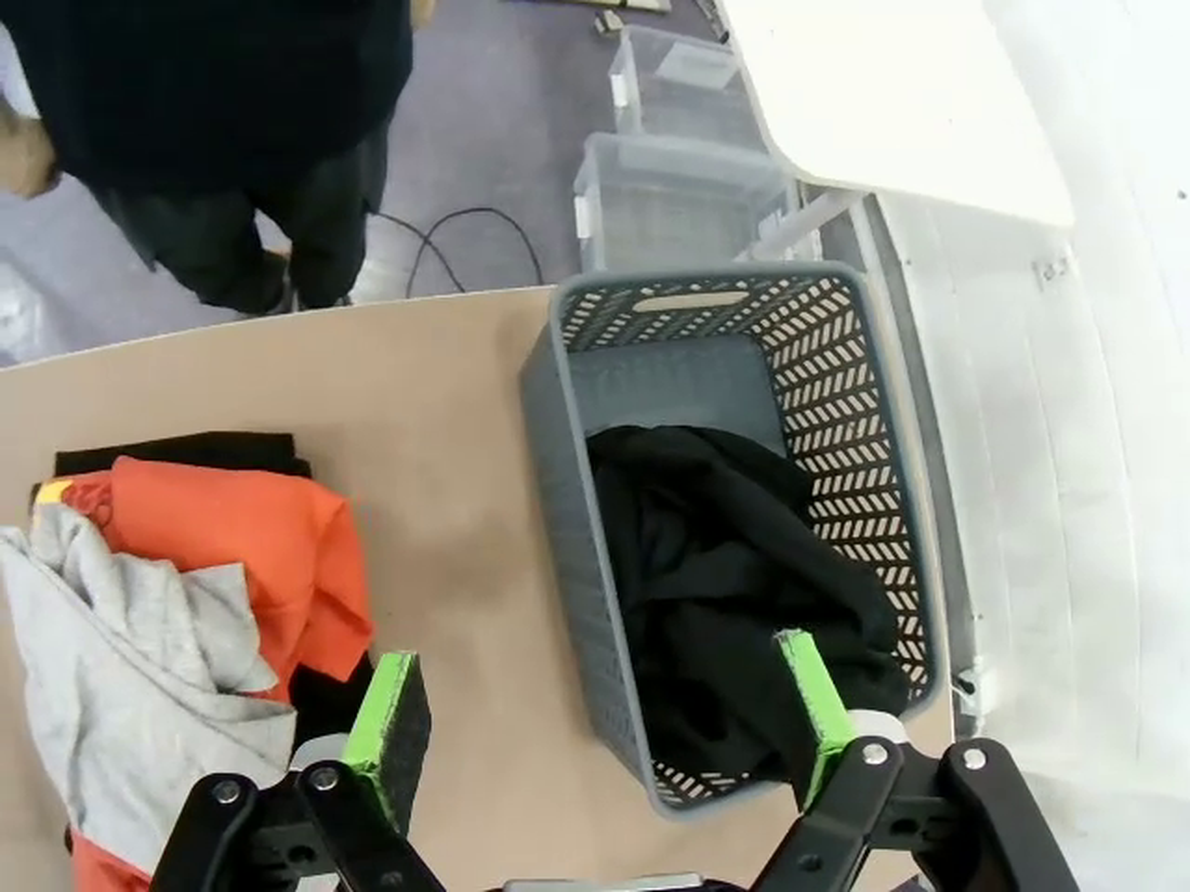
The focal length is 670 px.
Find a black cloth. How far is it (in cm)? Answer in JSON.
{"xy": [720, 565], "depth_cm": 32.5}
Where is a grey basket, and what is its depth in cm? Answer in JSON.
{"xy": [763, 354], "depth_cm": 52.6}
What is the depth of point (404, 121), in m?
1.392
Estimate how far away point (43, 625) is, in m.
0.238
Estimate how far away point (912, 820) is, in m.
0.087
